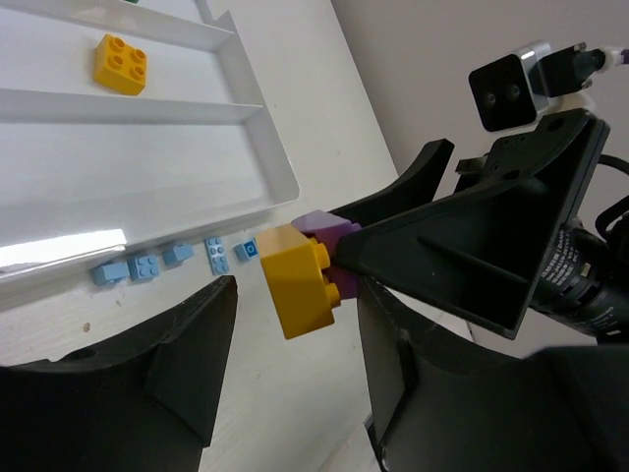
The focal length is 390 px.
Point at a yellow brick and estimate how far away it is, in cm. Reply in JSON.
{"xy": [119, 63], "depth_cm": 28.2}
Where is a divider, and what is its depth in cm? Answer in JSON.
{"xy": [23, 105], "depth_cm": 22.9}
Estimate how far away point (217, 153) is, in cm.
36.1
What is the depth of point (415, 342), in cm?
8.2
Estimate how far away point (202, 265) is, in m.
0.316
